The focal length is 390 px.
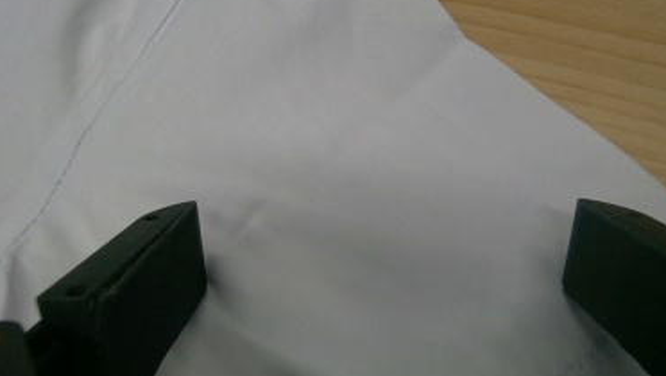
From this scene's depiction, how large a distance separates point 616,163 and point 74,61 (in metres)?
0.174

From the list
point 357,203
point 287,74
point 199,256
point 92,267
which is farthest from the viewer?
point 287,74

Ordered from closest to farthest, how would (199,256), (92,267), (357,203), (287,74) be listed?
1. (92,267)
2. (199,256)
3. (357,203)
4. (287,74)

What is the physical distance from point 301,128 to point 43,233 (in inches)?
3.00

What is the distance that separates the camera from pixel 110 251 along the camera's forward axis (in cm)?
6.8

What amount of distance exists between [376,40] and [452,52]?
0.087 ft

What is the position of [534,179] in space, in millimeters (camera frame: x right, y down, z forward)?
(58, -2, 109)

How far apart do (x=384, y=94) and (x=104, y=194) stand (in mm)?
88

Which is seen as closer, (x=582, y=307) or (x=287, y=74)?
(x=582, y=307)

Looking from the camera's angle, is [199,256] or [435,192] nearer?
[199,256]

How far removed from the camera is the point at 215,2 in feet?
0.458

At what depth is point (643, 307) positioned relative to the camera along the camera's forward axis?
0.066m

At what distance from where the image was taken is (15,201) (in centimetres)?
11.1

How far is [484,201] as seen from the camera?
107 mm

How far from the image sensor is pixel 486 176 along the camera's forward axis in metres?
0.111

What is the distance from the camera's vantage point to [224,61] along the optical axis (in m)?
0.131

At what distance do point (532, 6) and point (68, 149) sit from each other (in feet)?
0.544

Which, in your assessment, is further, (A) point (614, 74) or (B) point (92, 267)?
(A) point (614, 74)

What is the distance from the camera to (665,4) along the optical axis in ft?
0.462

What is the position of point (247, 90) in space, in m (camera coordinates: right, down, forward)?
(-0.028, -0.032, 0.127)

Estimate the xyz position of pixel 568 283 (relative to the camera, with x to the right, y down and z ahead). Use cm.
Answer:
(5.7, 2.3, 9.2)

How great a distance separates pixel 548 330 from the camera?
9.1 cm

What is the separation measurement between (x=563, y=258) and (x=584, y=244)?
0.023 m
